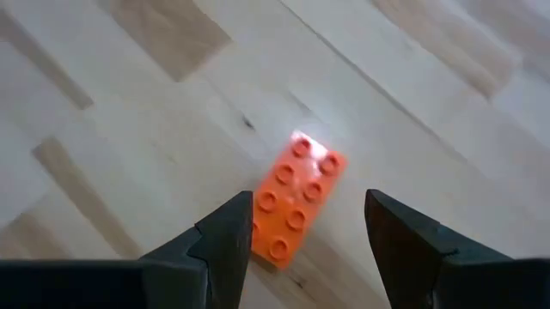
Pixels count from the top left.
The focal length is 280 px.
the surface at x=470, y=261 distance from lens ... 5.6 cm
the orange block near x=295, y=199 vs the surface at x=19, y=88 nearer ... the orange block near x=295, y=199
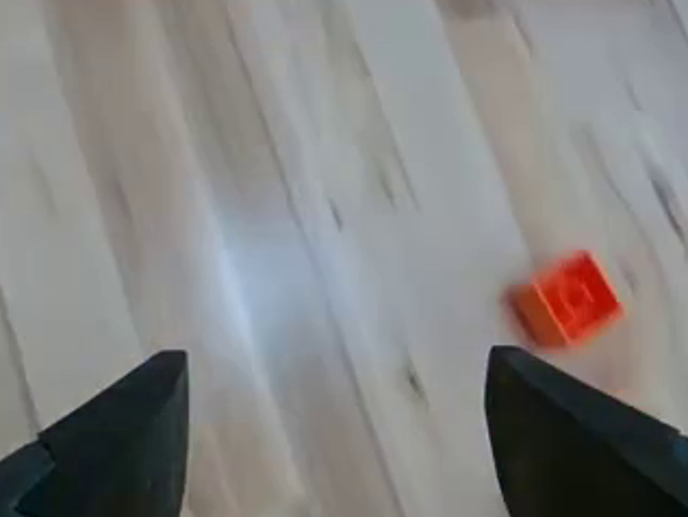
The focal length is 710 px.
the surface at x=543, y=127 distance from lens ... 34.3 cm
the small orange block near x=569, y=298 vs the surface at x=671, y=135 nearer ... the small orange block near x=569, y=298
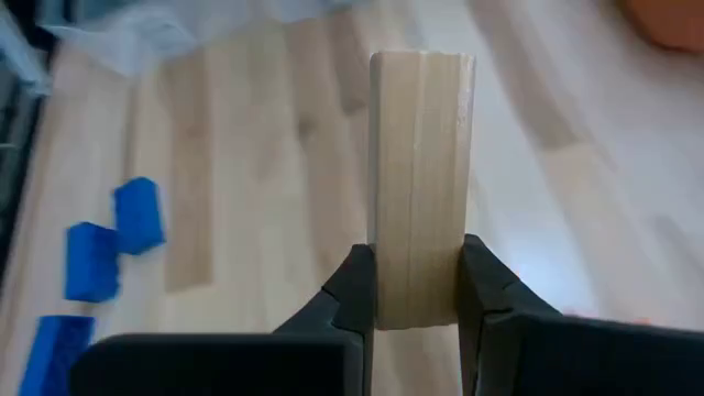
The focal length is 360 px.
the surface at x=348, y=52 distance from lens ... 33.5 cm
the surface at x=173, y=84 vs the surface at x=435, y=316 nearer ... the surface at x=435, y=316
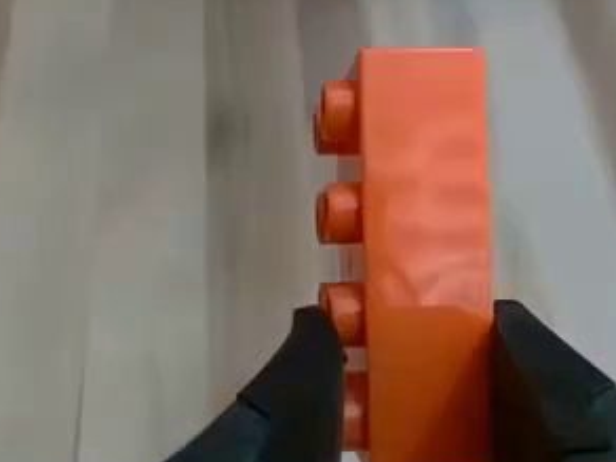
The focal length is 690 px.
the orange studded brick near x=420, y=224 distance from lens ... 10.0 cm
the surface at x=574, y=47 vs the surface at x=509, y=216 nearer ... the surface at x=509, y=216
